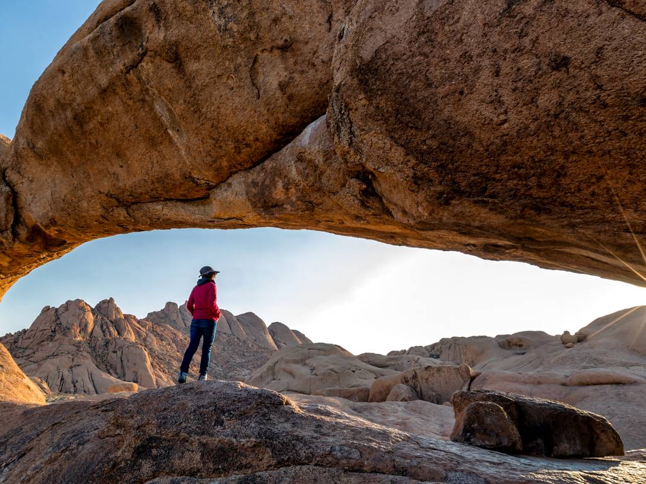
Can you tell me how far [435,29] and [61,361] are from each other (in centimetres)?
2949

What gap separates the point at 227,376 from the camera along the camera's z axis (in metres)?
32.4

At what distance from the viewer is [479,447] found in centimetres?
300

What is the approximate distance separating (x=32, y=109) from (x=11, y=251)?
264 cm

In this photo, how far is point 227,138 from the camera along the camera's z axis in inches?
209

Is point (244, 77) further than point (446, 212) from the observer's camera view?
Yes

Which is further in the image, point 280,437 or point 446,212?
point 446,212

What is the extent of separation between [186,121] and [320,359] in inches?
539

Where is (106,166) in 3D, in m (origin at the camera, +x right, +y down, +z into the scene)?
(-3.06, -1.08, 6.44)

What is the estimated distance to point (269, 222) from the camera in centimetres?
591

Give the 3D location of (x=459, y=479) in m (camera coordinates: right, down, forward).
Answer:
(0.68, 1.19, 2.16)

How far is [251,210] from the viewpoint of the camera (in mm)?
5641

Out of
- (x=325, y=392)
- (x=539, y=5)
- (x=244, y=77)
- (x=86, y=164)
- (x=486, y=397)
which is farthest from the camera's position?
(x=325, y=392)

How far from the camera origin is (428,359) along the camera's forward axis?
60.0 feet

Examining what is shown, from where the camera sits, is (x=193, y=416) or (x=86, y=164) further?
(x=86, y=164)

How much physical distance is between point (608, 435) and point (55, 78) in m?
7.57

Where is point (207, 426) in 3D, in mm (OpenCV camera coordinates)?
(-726, 1173, 2844)

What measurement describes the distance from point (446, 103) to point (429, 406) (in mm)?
6422

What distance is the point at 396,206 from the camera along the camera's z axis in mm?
4255

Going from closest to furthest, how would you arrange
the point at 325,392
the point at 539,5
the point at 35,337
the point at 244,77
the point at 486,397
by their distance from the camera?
the point at 539,5, the point at 486,397, the point at 244,77, the point at 325,392, the point at 35,337

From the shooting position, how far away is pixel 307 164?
15.4 ft

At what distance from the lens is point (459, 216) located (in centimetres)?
391

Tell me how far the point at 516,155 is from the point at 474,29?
3.03 ft
